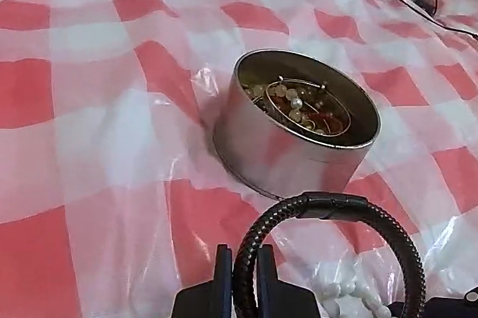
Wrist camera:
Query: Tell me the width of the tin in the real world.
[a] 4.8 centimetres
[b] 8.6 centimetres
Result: [b]
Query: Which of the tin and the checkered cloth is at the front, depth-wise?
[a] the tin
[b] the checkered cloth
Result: [b]
